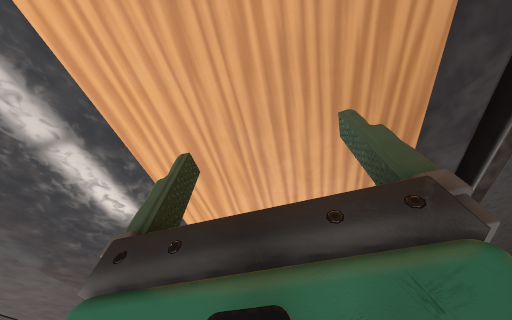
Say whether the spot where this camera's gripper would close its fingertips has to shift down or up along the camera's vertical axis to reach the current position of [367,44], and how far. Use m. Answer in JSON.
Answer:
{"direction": "up", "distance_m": 0.139}

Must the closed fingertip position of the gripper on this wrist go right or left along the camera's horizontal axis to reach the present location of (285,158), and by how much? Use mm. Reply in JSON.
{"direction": "right", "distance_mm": 50}

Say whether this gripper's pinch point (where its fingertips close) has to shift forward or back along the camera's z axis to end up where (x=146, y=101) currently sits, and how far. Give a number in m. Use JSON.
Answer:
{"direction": "forward", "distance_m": 0.150}

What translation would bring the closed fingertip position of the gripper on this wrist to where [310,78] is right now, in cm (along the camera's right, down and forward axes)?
(7.3, -10.4, 13.6)

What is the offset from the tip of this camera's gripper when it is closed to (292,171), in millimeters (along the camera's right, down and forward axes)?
(66, 34, 244)

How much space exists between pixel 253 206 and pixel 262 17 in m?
0.349

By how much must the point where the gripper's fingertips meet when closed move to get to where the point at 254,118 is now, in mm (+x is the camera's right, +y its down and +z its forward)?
(-7, -55, 172)

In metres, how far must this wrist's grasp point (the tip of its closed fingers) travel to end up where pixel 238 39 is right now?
0.177

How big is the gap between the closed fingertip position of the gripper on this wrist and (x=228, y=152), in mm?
218

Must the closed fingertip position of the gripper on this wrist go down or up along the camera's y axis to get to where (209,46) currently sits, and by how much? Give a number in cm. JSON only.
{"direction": "up", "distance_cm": 13.4}

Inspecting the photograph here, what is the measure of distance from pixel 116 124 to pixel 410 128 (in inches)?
19.10

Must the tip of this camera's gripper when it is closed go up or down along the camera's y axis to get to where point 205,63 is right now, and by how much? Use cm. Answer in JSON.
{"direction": "up", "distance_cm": 11.8}

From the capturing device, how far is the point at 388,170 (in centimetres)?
8.6

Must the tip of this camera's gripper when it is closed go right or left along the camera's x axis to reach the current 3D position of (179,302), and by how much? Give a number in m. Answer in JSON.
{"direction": "left", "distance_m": 0.024}

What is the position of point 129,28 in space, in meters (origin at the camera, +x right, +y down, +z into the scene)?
(-0.153, -0.160, 0.246)

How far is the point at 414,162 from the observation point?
0.265 feet

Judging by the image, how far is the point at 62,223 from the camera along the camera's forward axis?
0.491 m

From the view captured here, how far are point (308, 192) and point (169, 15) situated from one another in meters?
0.376

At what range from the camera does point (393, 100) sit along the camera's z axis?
1.026 ft

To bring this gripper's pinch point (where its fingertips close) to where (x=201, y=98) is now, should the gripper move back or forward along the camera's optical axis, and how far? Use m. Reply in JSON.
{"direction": "forward", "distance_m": 0.149}
